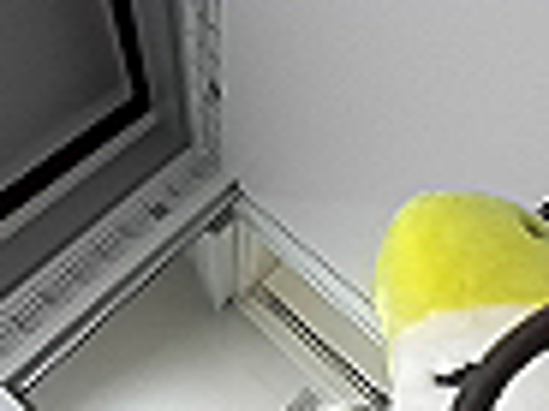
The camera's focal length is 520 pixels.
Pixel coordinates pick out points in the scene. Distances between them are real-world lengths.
distance from point x=253, y=74 to point x=26, y=217 is roughly 0.9 m
The estimated depth of point x=295, y=288 from the camera is 3.0 m.
Point x=301, y=217 and point x=283, y=408 are 1.6 m apart.
The range from the camera to point x=253, y=74 is 1.3 m.
In this image, the depth of point x=540, y=163 is roughly 0.8 m.
Of point x=283, y=354 and point x=301, y=217, the one in front from the camera's view is point x=301, y=217.
The camera sees point x=283, y=408 at a depth of 2.8 m.
